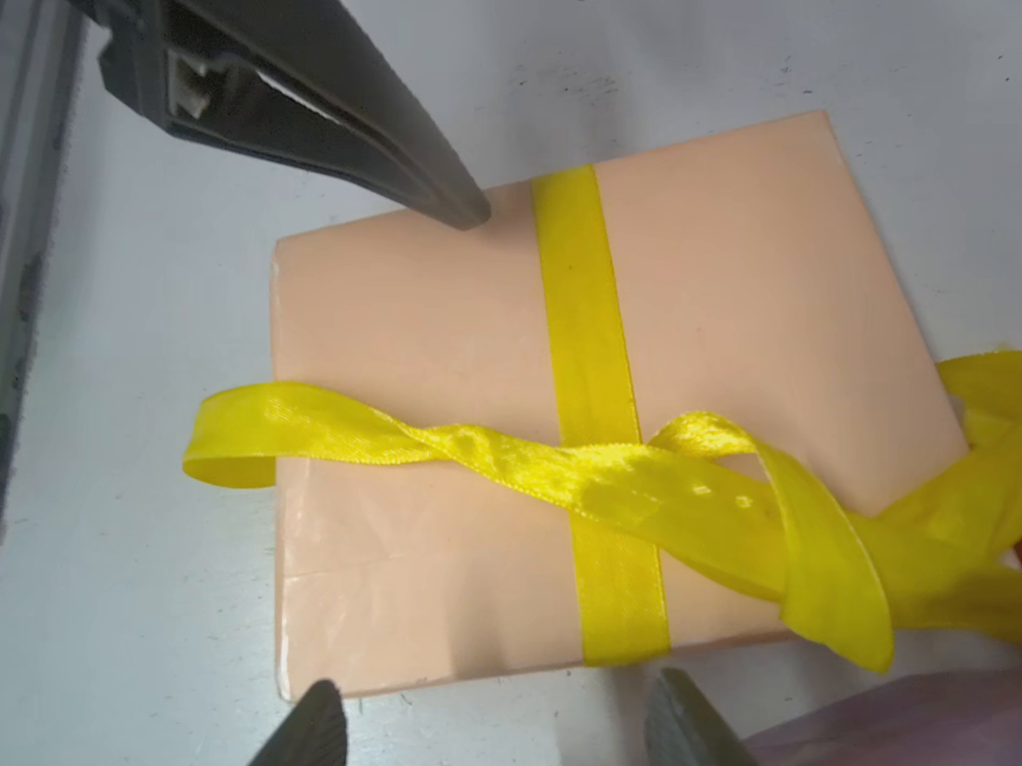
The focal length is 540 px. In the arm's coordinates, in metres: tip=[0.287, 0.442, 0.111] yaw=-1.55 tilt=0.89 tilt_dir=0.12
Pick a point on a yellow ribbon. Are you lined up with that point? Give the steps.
Yellow ribbon: at (578, 362)
Going straight down, the gripper lands at: (469, 685)
Gap right in the image: about 0.033 m
Gap up in the image: about 0.076 m
Image right, in the arm's axes = (cos(yaw), sin(yaw)) = (cos(-1.55), sin(-1.55)) = (0.021, -1.000)
Image up, in the arm's axes = (-sin(yaw), cos(yaw)) = (1.000, 0.021)
Move = gap right * image right + gap up * image up = 0.033 * (0.021, -1.000) + 0.076 * (1.000, 0.021) = (0.077, -0.031) m
Goal = tip + move = (0.287, 0.442) + (0.077, -0.031) = (0.364, 0.411) m
Distance to move = sqrt(0.077^2 + (-0.031)^2) = 0.083 m
Lined up (within 0.02 m)? 0.083 >= 0.02, so no
